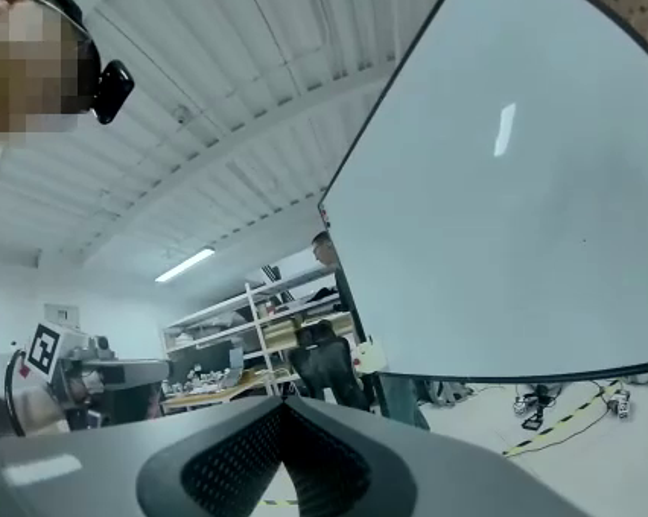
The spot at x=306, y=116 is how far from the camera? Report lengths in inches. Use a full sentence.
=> The estimated depth of the spot at x=306, y=116 from the camera is 69.8in.
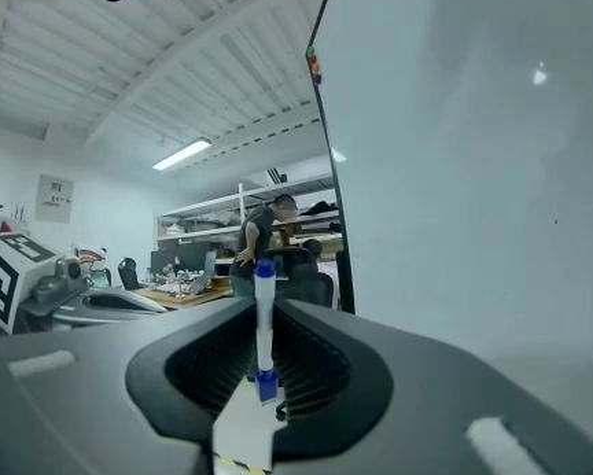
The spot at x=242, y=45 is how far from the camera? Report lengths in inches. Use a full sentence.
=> The estimated depth of the spot at x=242, y=45 from the camera is 50.9in.
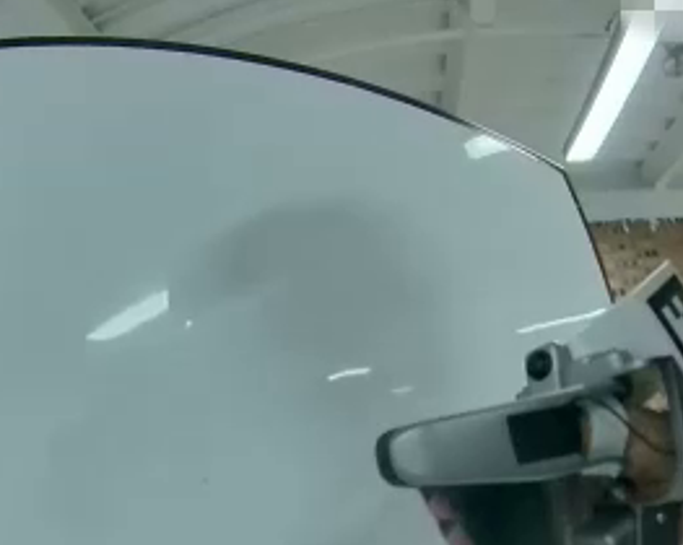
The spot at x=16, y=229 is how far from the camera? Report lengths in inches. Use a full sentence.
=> The estimated depth of the spot at x=16, y=229 from the camera is 11.4in.
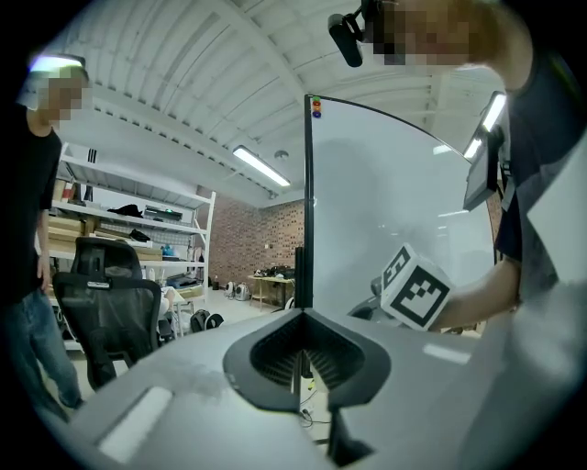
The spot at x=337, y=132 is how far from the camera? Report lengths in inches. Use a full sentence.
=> The estimated depth of the spot at x=337, y=132 from the camera is 14.2in.
